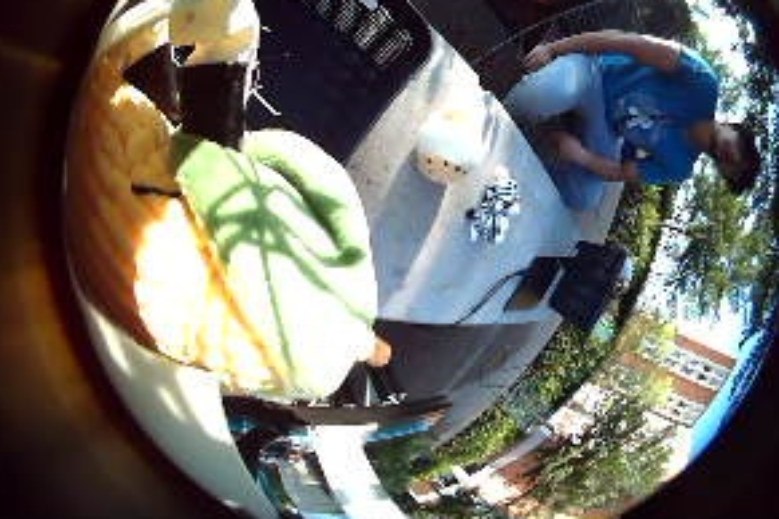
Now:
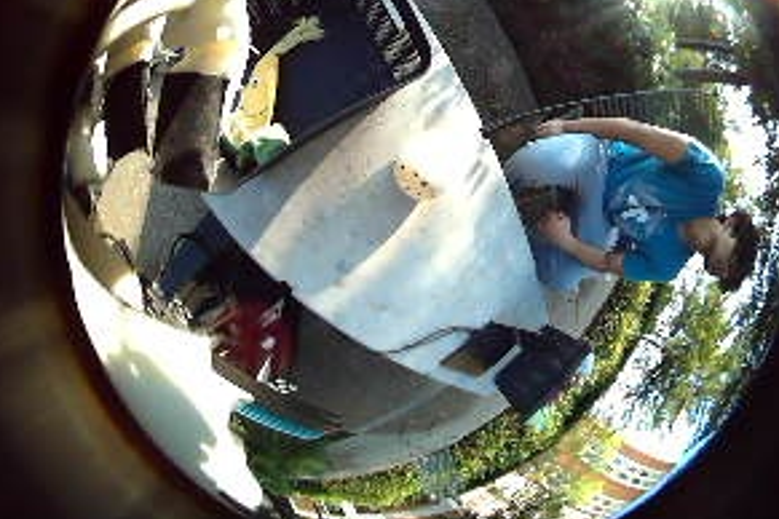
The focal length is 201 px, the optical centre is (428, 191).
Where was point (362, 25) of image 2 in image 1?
[313, 20]
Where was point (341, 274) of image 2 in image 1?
[400, 278]
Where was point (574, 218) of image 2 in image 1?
[581, 136]
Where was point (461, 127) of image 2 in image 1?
[463, 89]
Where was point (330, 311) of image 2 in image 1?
[402, 313]
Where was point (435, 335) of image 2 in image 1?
[493, 289]
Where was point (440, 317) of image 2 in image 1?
[493, 272]
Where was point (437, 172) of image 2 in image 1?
[464, 153]
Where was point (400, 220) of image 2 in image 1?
[436, 207]
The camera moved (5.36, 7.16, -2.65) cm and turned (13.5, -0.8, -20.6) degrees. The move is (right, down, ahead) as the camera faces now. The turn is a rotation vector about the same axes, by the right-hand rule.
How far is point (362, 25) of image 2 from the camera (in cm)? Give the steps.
Same point in image 1: (313, 20)
Lens distortion: too large to triangulate
Estimated depth: about 31.4 cm
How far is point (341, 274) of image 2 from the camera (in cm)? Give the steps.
Same point in image 1: (400, 278)
Lens distortion: too large to triangulate
Estimated depth: about 39.9 cm
